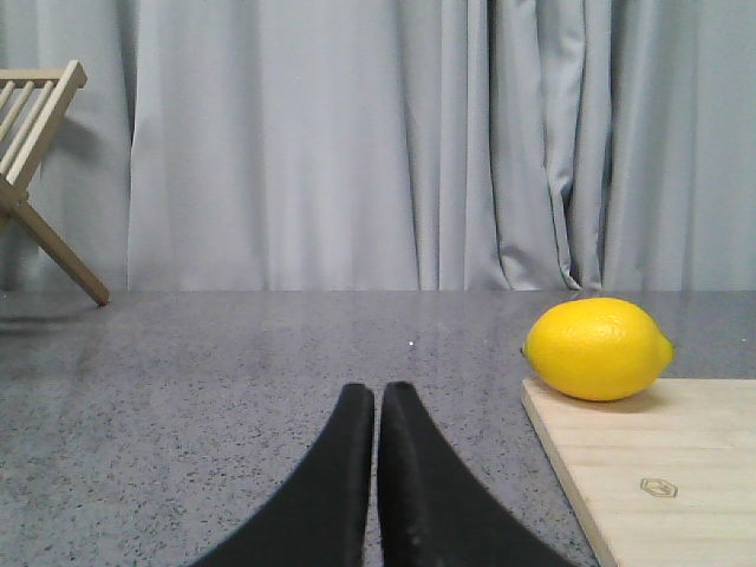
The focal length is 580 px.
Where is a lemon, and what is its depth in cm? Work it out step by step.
Location: (599, 349)
Edge pixels: (557, 389), (639, 307)
Size in the image = √((639 − 557)² + (389 − 307)²) = 116 px
Real size ≈ 7.4 cm
Distance from the camera = focal length × real size ÷ size in the image = 580 × 7.4 ÷ 116 = 37.0 cm
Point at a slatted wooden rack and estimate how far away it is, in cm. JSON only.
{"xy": [32, 117], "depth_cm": 60.4}
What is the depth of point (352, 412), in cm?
9.9
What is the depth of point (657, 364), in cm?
36.5
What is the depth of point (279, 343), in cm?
55.9
